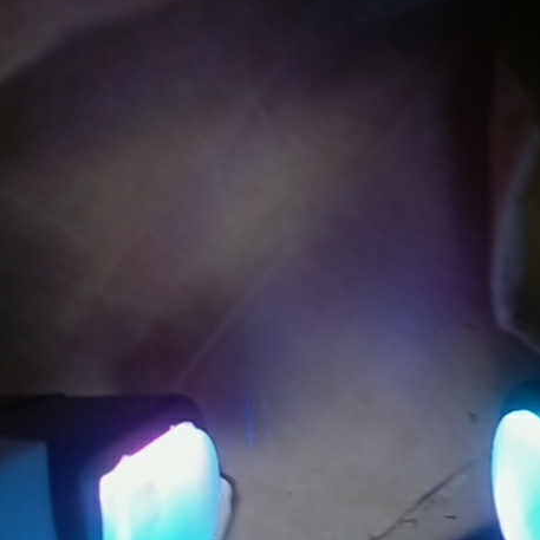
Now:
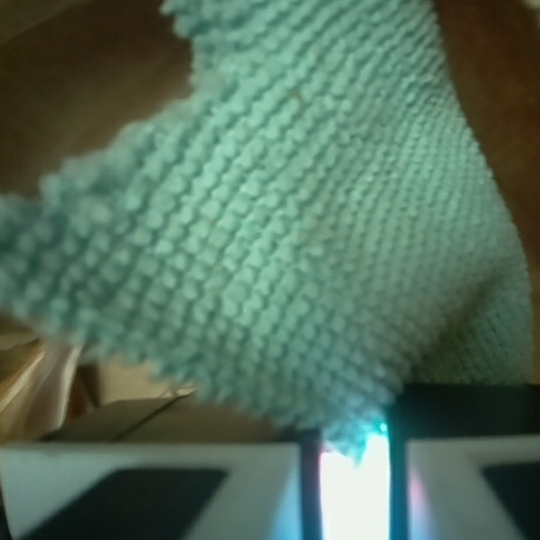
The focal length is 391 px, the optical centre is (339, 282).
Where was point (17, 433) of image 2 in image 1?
out of view
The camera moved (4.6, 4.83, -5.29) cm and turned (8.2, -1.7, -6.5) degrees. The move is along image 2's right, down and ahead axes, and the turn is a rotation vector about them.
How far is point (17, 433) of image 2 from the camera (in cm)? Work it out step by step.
Match in image 1: out of view, so can't triangulate
Depth ≈ 11.2 cm
